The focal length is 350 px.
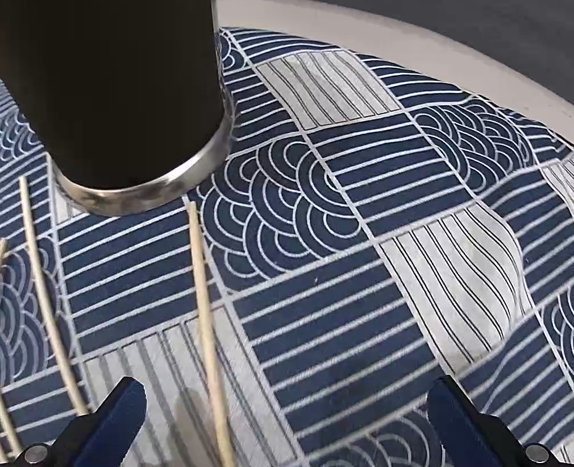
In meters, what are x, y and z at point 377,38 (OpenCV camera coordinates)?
(0.079, -0.175, 0.271)

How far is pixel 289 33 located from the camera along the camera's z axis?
0.853ft

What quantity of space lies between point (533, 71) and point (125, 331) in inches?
14.76

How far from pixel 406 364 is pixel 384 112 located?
0.154m

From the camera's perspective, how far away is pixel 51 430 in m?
0.113

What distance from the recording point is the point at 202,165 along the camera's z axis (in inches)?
6.94

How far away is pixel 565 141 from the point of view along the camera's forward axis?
221 millimetres

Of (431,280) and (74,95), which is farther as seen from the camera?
(431,280)

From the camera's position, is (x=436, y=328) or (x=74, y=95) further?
(x=436, y=328)

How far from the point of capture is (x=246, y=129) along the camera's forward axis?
0.644 feet

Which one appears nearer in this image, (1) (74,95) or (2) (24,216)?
(1) (74,95)

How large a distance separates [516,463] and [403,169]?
0.526 ft

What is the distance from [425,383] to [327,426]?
1.88 inches

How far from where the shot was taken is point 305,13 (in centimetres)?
28.3

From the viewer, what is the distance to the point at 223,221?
166 millimetres

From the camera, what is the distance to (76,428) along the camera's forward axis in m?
0.070

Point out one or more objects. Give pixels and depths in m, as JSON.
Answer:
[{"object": "cup", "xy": [101, 47], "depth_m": 0.096}]

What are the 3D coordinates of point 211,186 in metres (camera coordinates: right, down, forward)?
(-0.039, -0.024, 0.176)
